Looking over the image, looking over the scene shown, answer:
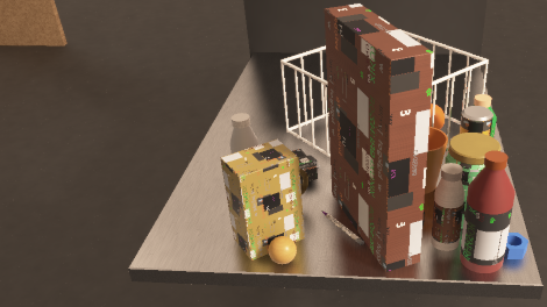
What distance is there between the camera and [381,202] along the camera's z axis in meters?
0.783

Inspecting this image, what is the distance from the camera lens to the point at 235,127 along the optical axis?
95.5 centimetres

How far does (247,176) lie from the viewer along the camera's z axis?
2.642 ft

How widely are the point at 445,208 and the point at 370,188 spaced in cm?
11.5

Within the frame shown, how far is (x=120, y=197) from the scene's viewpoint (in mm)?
2221

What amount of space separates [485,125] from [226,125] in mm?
568

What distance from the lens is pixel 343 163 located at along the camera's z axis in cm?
90.5

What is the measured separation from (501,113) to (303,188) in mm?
1865

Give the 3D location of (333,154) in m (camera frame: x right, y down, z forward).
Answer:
(0.099, 0.001, 0.948)

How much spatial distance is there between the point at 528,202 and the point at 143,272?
1.526 m

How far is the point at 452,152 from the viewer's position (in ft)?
2.773

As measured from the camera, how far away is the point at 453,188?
0.798m

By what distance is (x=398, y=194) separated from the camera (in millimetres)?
758

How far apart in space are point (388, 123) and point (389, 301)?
3.420ft

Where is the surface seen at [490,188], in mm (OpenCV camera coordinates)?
(289, 47, 737)

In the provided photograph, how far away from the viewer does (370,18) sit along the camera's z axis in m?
0.791

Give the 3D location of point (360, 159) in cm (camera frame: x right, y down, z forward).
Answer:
(12.6, 0.9, 82.8)
